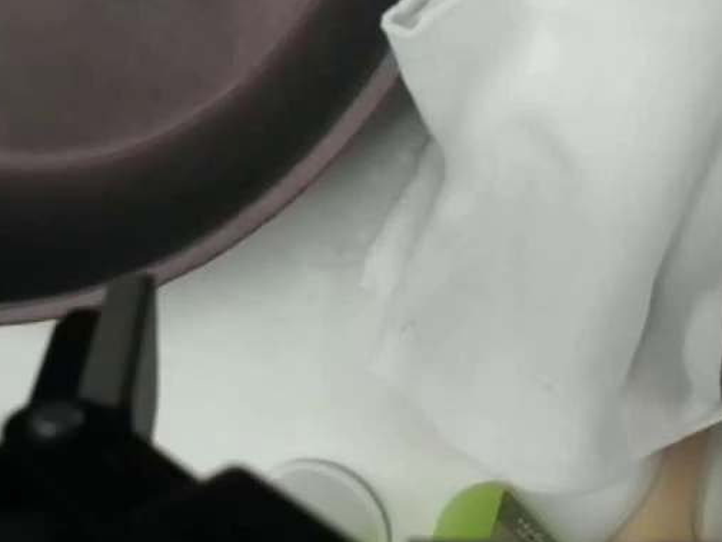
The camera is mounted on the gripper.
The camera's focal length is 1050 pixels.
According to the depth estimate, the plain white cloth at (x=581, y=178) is 24.6 cm from the camera.
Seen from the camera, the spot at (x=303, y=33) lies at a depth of 30.5 cm.
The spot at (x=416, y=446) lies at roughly 33.3 cm from the camera.
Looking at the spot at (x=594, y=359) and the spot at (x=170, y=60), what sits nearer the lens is the spot at (x=594, y=359).
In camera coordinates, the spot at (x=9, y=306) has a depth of 28.6 cm.
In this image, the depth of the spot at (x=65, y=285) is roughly 28.8 cm.
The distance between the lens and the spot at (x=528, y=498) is 32.5 cm.
